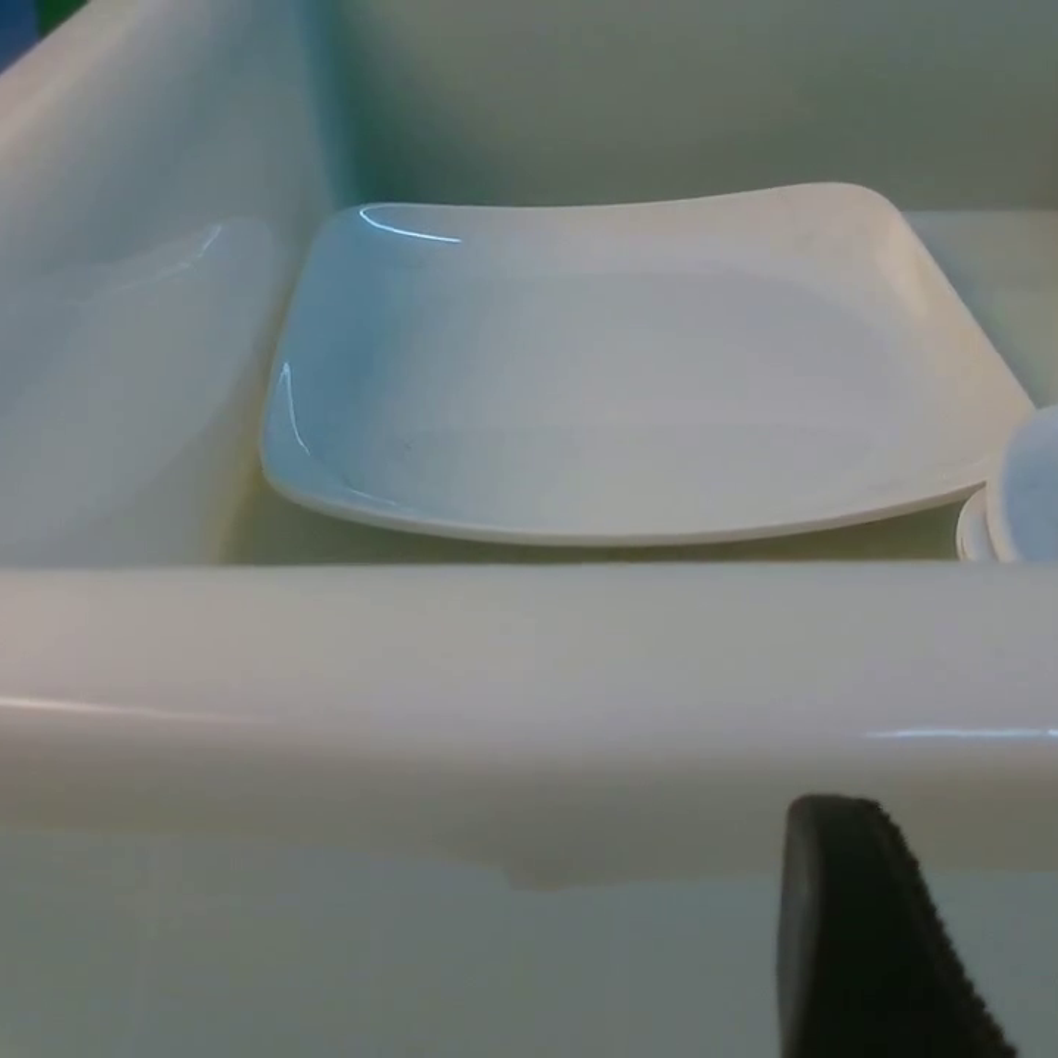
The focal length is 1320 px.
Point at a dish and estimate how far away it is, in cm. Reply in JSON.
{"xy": [664, 372], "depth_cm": 45.4}
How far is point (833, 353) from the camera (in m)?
0.462
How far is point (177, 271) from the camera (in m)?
0.368
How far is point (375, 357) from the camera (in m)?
0.461
